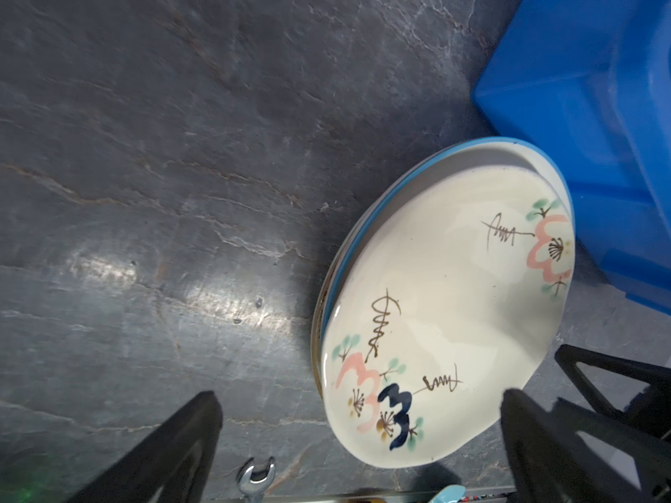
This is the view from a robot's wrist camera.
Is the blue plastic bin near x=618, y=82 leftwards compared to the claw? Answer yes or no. no
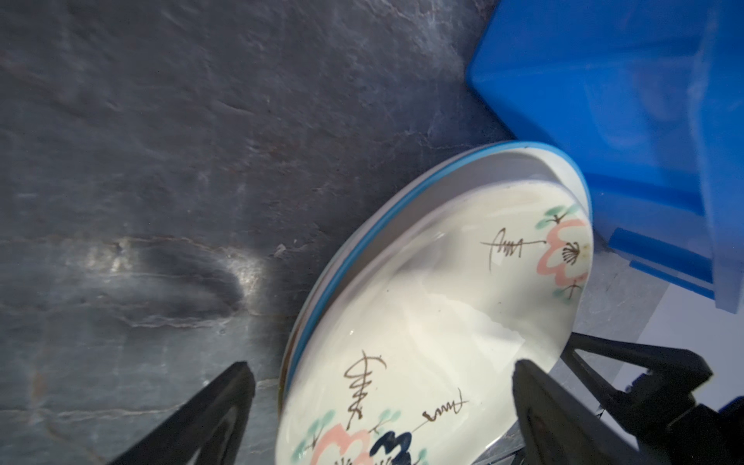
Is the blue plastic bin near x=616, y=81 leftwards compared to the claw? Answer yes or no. no
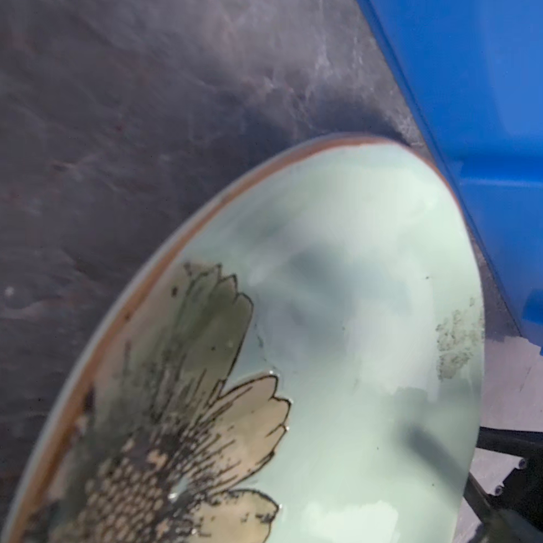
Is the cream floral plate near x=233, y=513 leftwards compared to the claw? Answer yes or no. yes
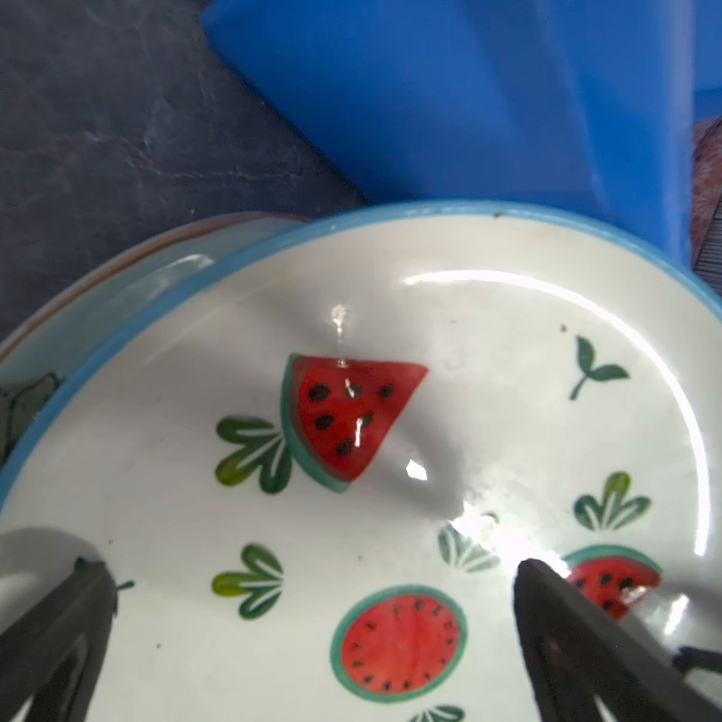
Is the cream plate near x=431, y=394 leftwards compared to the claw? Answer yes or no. no
